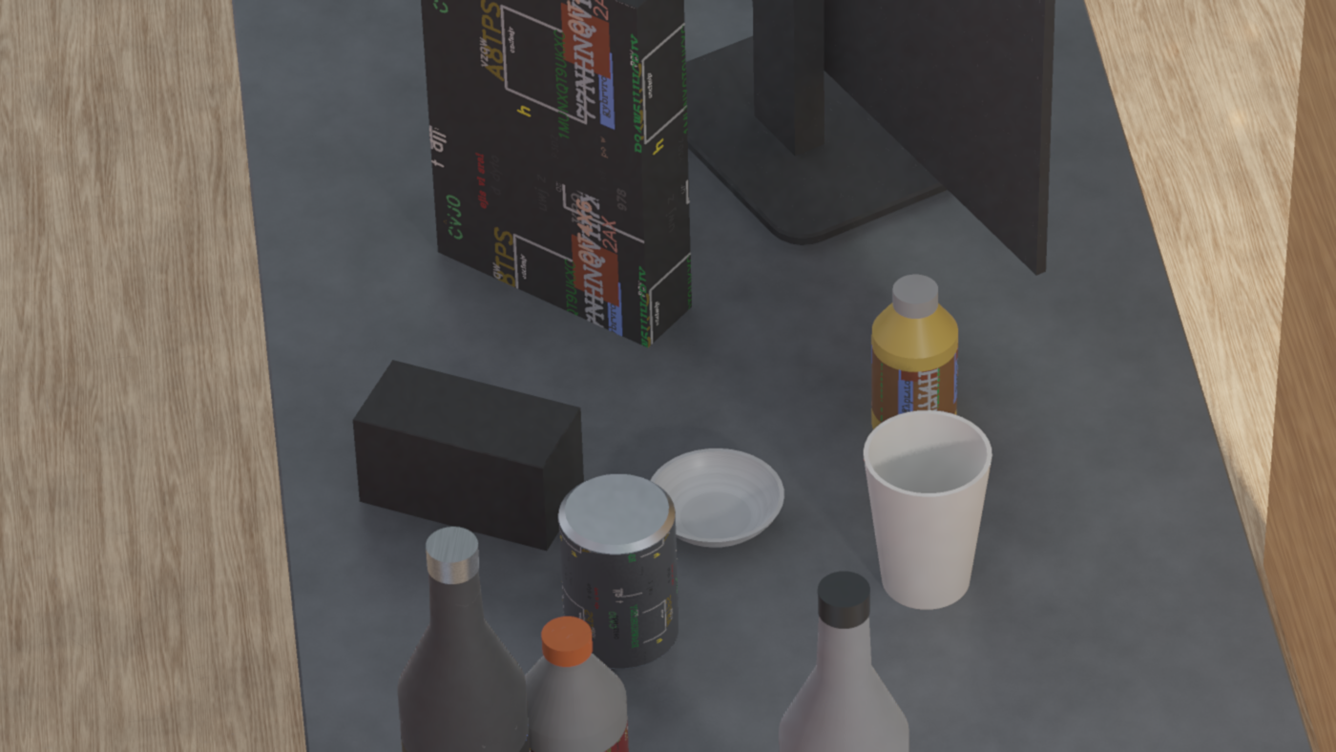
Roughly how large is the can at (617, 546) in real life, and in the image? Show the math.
Physical size ≈ 12.6 cm
Edges: (615, 474), (623, 668)
Size in pixels = √((623 - 615)² + (668 - 474)²) = 194 px
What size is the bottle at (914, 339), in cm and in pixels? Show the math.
Physical size ≈ 9.3 cm
Edges: (914, 275), (914, 410)
Size in pixels = 410 - 275 = 135 px
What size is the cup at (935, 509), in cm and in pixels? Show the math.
Physical size ≈ 12.8 cm
Edges: (921, 410), (949, 604)
Size in pixels = √((949 - 921)² + (604 - 410)²) = 196 px
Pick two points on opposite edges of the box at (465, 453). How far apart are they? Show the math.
Physical size ≈ 15.7 cm
Edges: (353, 425), (581, 483)
Size in pixels = √((581 - 353)² + (483 - 425)²) = 235 px
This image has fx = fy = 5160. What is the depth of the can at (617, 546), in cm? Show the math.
Depth = focal length × physical size / size in pixels = 5160 × 12.6 / 194 = 335.1 cm
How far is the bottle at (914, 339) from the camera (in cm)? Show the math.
Depth = focal length × physical size / size in pixels = 5160 × 9.3 / 135 = 355.5 cm
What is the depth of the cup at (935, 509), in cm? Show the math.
Depth = focal length × physical size / size in pixels = 5160 × 12.8 / 196 = 337.0 cm
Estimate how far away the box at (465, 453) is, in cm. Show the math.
Depth = focal length × physical size / size in pixels = 5160 × 15.7 / 235 = 344.7 cm
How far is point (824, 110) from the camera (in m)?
3.729
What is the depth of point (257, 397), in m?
4.703
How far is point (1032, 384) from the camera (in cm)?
351.6
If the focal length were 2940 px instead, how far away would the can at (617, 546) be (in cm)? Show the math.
Depth = focal length × physical size / size in pixels = 2940 × 12.6 / 194 = 190.9 cm
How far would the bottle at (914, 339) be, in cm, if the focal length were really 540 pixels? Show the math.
Depth = focal length × physical size / size in pixels = 540 × 9.3 / 135 = 37.2 cm
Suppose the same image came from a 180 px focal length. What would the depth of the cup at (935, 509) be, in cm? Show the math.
Depth = focal length × physical size / size in pixels = 180 × 12.8 / 196 = 11.8 cm
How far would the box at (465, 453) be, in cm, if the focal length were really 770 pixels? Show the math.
Depth = focal length × physical size / size in pixels = 770 × 15.7 / 235 = 51.4 cm
